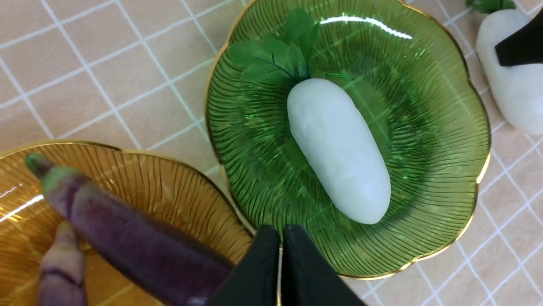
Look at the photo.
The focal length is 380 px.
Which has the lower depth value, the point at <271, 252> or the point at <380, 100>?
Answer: the point at <271, 252>
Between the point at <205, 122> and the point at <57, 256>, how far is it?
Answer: about 5.4 in
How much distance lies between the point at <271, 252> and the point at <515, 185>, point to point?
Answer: about 15.4 in
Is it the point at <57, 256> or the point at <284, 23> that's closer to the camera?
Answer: the point at <57, 256>
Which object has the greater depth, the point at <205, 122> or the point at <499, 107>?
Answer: the point at <499, 107>
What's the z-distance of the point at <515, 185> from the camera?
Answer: about 15.6 in
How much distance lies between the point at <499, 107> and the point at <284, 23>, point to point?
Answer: about 9.7 in
